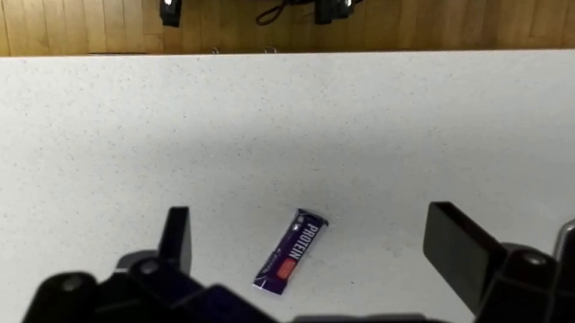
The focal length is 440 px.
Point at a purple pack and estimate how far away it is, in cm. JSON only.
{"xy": [291, 253], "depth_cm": 63.6}
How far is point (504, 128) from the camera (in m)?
0.626
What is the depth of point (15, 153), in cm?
56.9
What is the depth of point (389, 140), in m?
0.615
